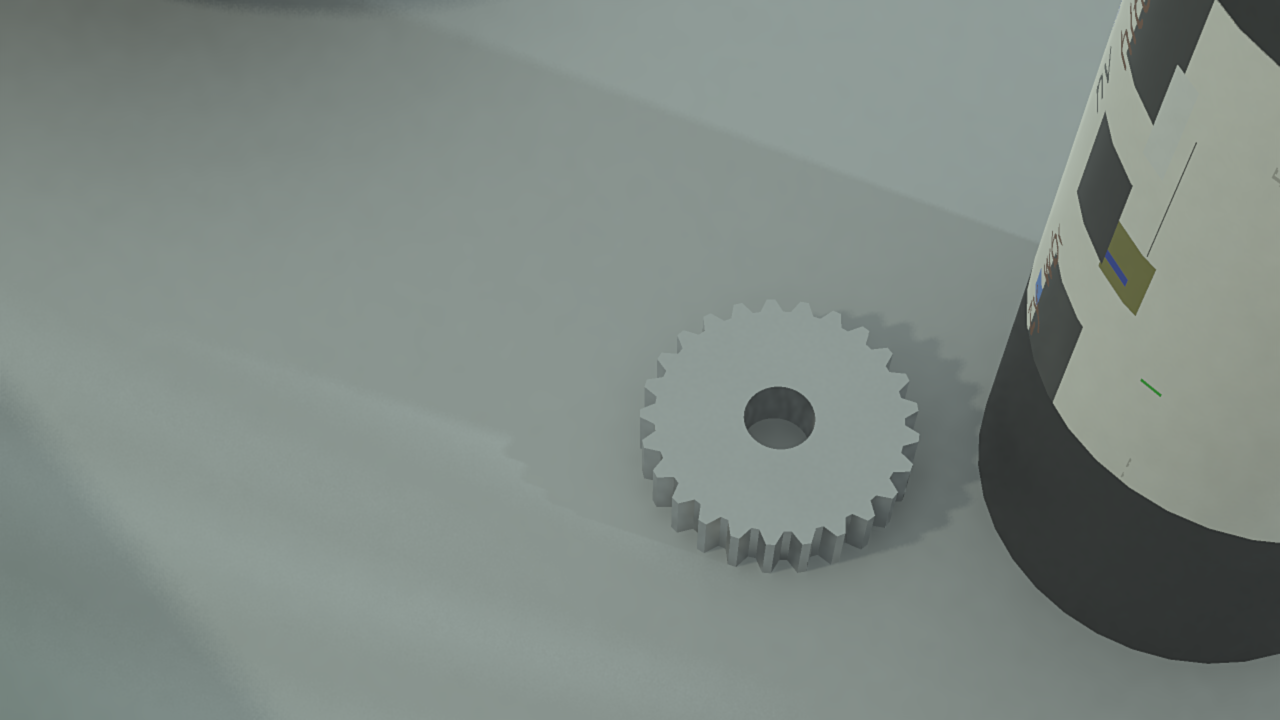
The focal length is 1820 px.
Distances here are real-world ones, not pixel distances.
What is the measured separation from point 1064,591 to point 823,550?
3.4 cm

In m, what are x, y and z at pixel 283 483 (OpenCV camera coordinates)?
(-0.052, 0.018, 0.268)

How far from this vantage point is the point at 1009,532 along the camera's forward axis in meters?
0.259

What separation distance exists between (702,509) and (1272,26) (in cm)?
11.8

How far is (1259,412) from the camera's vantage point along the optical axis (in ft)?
0.645

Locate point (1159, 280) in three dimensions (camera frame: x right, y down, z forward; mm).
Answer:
(55, -8, 193)

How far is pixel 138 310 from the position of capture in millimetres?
283

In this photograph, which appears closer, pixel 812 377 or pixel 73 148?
pixel 812 377

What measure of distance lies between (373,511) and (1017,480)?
9.2cm

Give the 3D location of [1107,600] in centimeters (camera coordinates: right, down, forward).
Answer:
(6.3, 3.3, 24.7)

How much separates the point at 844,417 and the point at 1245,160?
0.099m

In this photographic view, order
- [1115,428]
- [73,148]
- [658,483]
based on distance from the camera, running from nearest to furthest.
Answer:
[1115,428] < [658,483] < [73,148]

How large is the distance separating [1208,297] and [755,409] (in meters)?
0.092

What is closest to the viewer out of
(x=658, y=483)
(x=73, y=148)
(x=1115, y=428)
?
(x=1115, y=428)

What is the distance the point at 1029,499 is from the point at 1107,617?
2.0 cm

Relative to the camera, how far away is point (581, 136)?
30.0 cm

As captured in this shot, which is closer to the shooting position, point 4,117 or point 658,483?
point 658,483

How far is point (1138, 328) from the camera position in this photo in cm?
20.1

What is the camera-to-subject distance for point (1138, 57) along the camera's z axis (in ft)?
0.599

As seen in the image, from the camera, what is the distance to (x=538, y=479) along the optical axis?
26.8 cm

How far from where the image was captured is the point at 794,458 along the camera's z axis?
0.259m

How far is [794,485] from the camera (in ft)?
0.842
